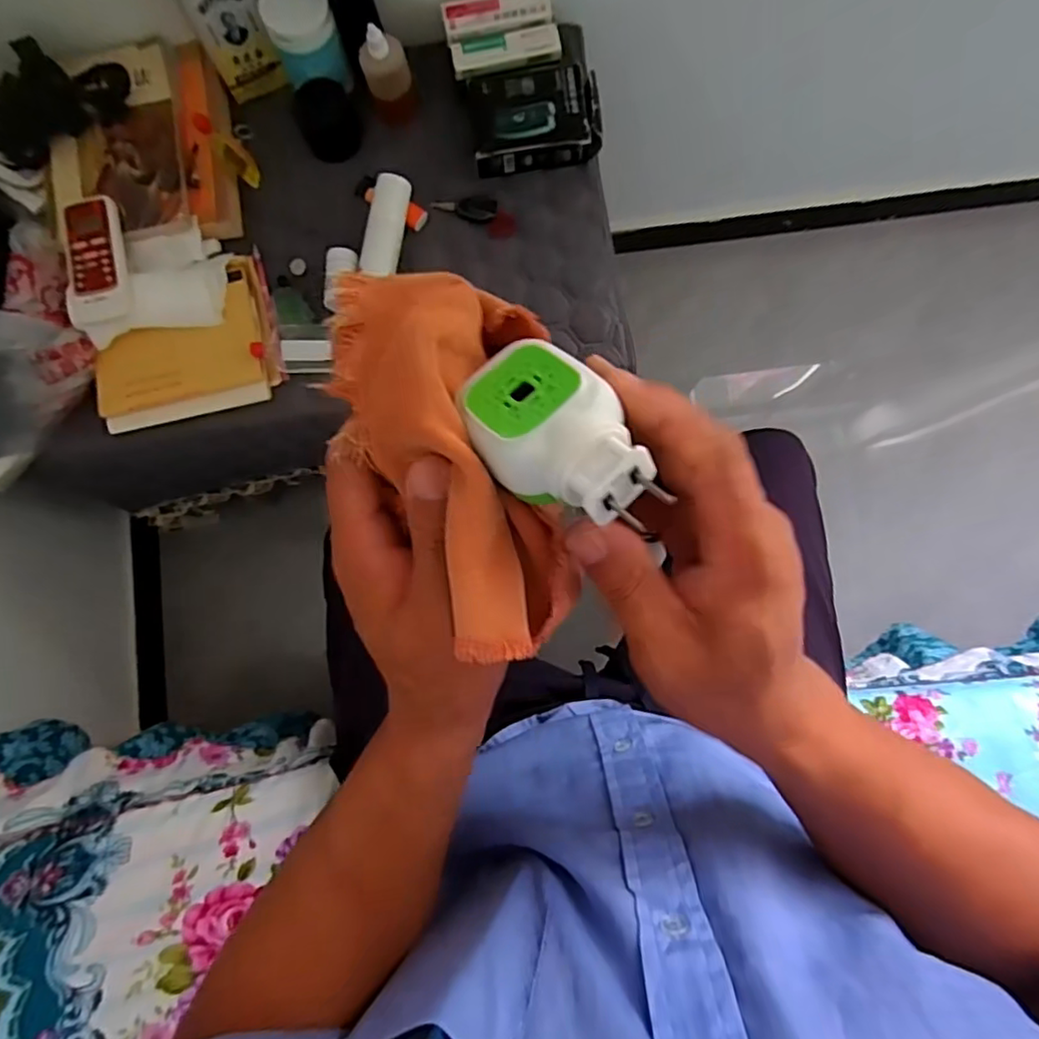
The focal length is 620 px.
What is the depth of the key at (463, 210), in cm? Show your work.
Endpoints: (431, 208), (498, 208)
Real span: about 7.3 cm
Span in the image = 498 - 431 = 67 px
Depth = focal length * real span / span in the image = 620 * 7.3 / 67 = 67.6 cm
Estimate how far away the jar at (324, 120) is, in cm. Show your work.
Endpoints: (327, 77), (327, 163)
Real span: about 9.3 cm
Span in the image = 163 - 77 = 86 px
Depth = focal length * real span / span in the image = 620 * 9.3 / 86 = 67.0 cm
